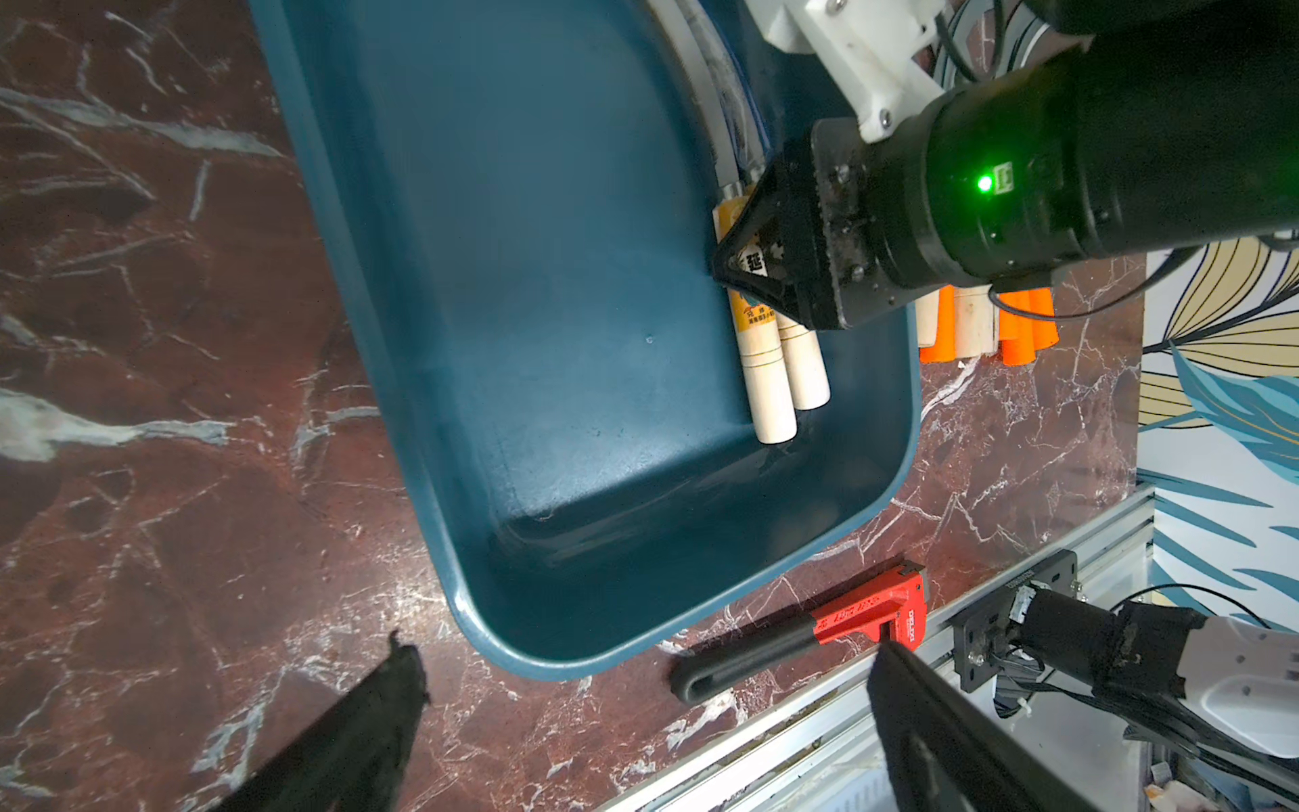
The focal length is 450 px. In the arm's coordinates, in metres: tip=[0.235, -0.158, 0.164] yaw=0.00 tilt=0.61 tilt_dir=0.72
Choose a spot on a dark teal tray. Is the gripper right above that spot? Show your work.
Dark teal tray: at (527, 350)
Spot straight below the gripper: (510, 493)
Offset right in the picture ~ 0.010 m
Offset up in the picture ~ 0.065 m
Picture right, in the arm's axes = (cos(yaw), sin(yaw)) = (cos(0.00), sin(0.00)) = (1.000, 0.000)
Picture up, in the arm's axes = (-sin(yaw), cos(yaw)) = (0.000, 1.000)
Move = offset right * picture right + offset up * picture up = 0.010 * (1.000, 0.000) + 0.065 * (0.000, 1.000) = (0.010, 0.065) m
Target = tip + move = (0.235, -0.158) + (0.010, 0.065) = (0.245, -0.093) m
Distance to move = sqrt(0.010**2 + 0.065**2) = 0.066 m
Lined up (within 0.02 m)? 0.066 >= 0.02, so no
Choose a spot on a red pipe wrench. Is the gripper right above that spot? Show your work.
Red pipe wrench: at (863, 618)
Spot straight below the gripper: (510, 493)
Offset right in the picture ~ 0.246 m
Offset up in the picture ~ -0.114 m
Picture right, in the arm's axes = (cos(yaw), sin(yaw)) = (cos(0.00), sin(0.00)) = (1.000, 0.000)
Picture up, in the arm's axes = (-sin(yaw), cos(yaw)) = (0.000, 1.000)
Move = offset right * picture right + offset up * picture up = 0.246 * (1.000, 0.000) + (-0.114) * (0.000, 1.000) = (0.246, -0.114) m
Target = tip + move = (0.235, -0.158) + (0.246, -0.114) = (0.481, -0.272) m
Distance to move = sqrt(0.246**2 + (-0.114)**2) = 0.271 m
Lined up (within 0.02 m)? 0.271 >= 0.02, so no
